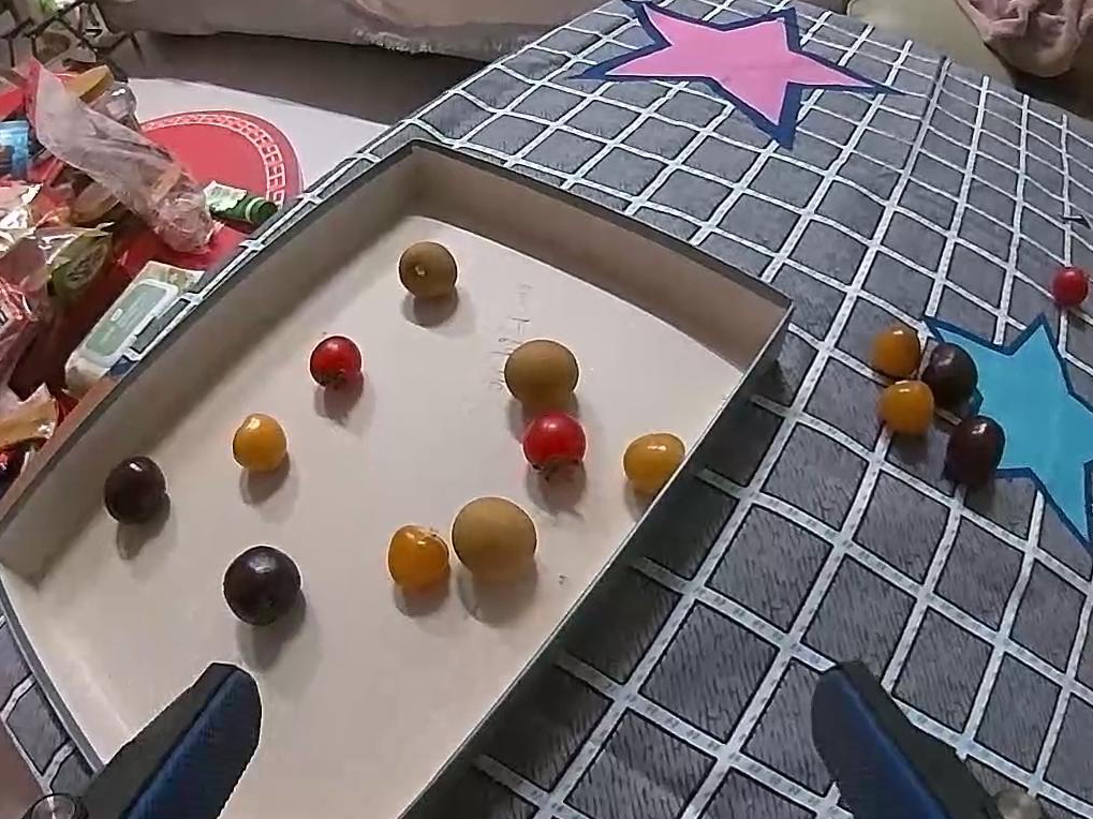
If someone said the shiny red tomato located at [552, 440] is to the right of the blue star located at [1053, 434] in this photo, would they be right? no
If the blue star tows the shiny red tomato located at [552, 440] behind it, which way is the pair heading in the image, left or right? right
